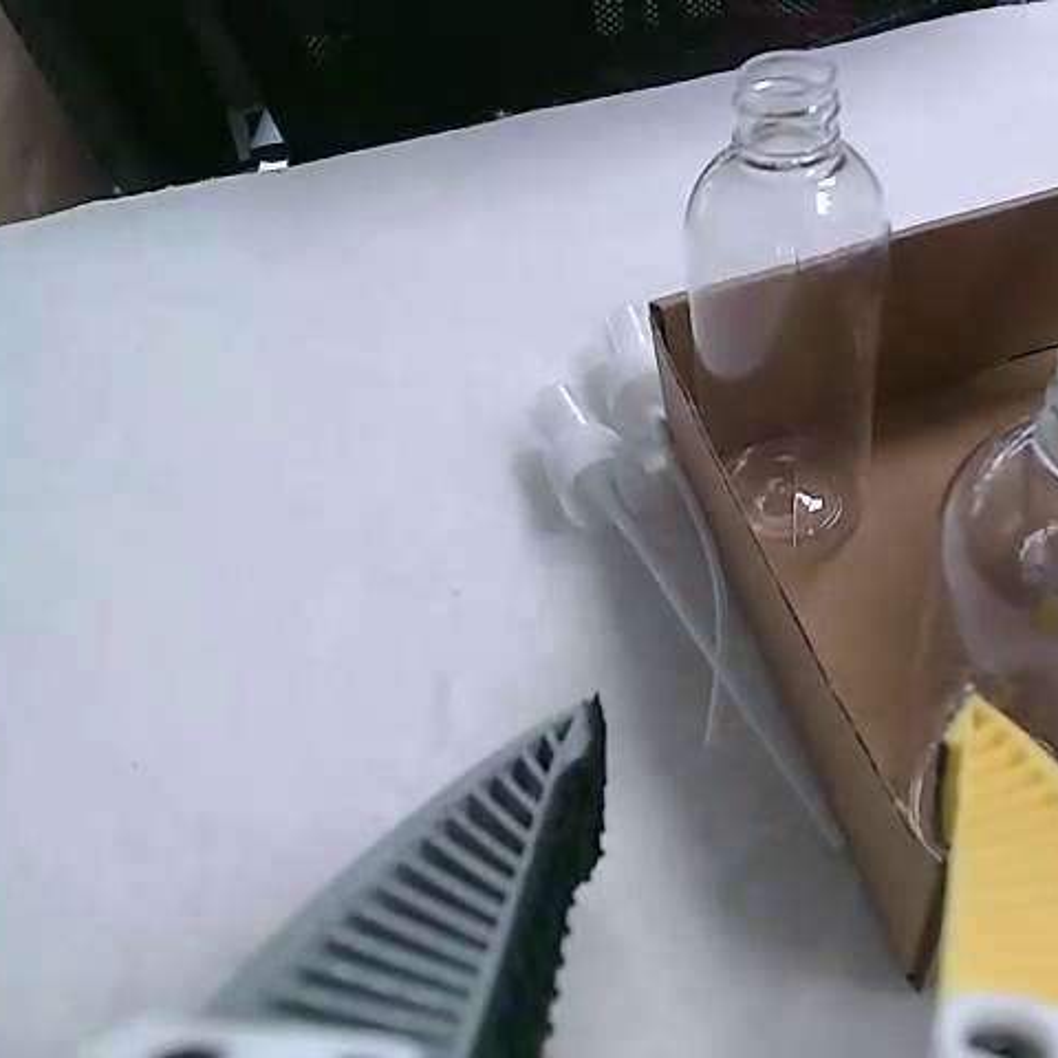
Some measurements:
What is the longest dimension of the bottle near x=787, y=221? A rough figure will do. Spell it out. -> ten centimetres
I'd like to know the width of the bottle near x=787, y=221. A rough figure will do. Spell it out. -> four centimetres
